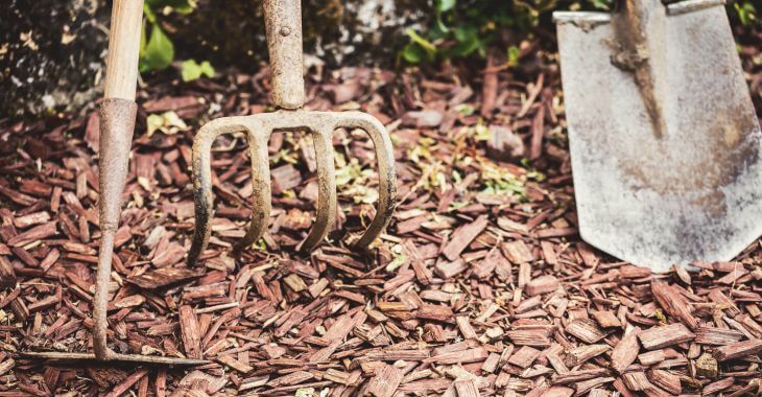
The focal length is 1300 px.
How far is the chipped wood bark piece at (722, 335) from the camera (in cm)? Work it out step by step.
Opposite edges: (695, 336), (743, 337)
True span ≈ 4.1 cm
Apparent span = √((743 - 695)² + (337 - 336)²) = 48 px
Distance = focal length × true span / apparent span = 1300 × 4.1 / 48 = 111.0 cm
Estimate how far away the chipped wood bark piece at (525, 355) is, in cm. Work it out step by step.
Opposite edges: (508, 362), (539, 351)
True span ≈ 2.8 cm
Apparent span = √((539 - 508)² + (362 - 351)²) = 33 px
Distance = focal length × true span / apparent span = 1300 × 2.8 / 33 = 110.3 cm
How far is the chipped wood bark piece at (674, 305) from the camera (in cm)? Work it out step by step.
Opposite edges: (650, 284), (698, 324)
True span ≈ 5.3 cm
Apparent span = √((698 - 650)² + (324 - 284)²) = 62 px
Distance = focal length × true span / apparent span = 1300 × 5.3 / 62 = 111.1 cm
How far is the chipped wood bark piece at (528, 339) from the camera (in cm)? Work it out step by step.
Opposite edges: (508, 338), (549, 338)
True span ≈ 3.5 cm
Apparent span = 549 - 508 = 41 px
Distance = focal length × true span / apparent span = 1300 × 3.5 / 41 = 111.0 cm
